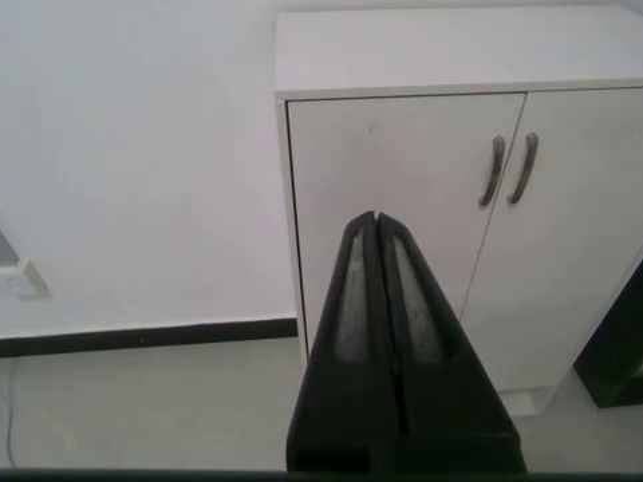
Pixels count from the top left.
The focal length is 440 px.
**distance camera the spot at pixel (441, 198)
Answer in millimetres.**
572

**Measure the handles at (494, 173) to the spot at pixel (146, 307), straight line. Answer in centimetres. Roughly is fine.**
93

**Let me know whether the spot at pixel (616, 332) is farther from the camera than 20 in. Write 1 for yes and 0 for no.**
1

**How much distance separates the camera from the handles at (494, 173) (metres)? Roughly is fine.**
0.54

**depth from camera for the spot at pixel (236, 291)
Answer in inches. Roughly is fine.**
44

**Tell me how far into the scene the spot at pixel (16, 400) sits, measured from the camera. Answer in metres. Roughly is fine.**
1.14

